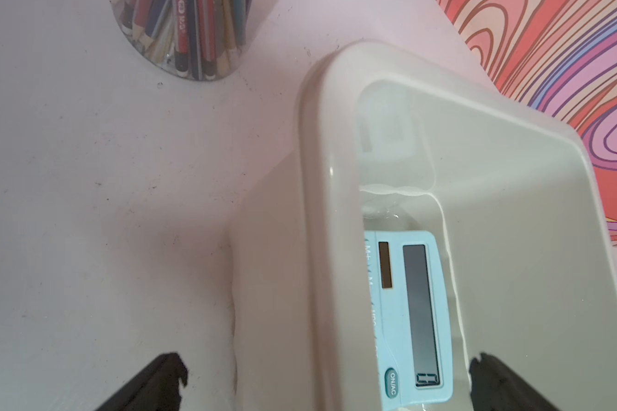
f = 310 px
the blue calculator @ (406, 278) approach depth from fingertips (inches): 4.4
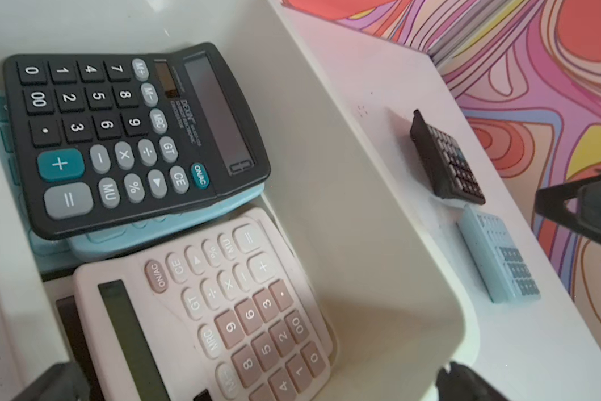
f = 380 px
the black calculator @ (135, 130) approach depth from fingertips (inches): 6.5
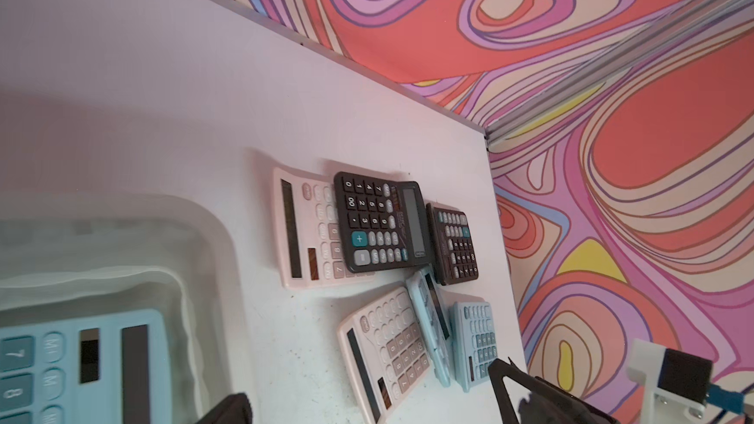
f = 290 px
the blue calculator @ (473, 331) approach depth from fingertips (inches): 11.7
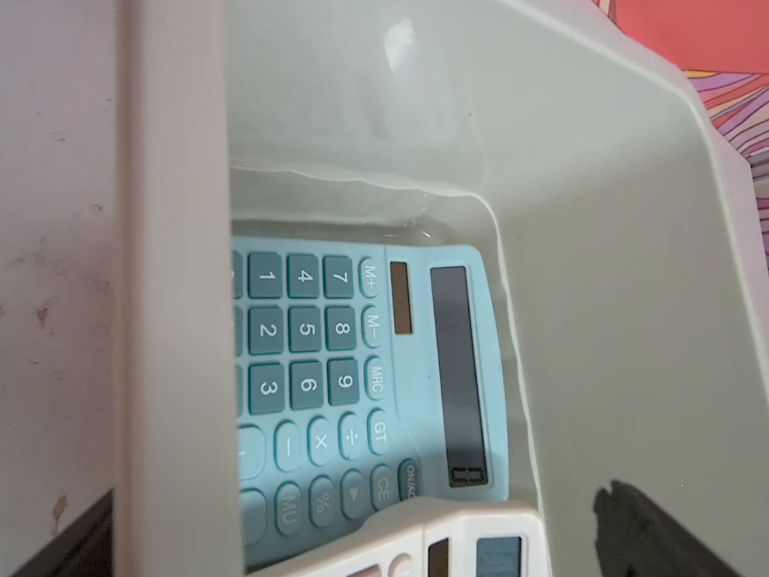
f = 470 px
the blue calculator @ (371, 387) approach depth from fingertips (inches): 3.4
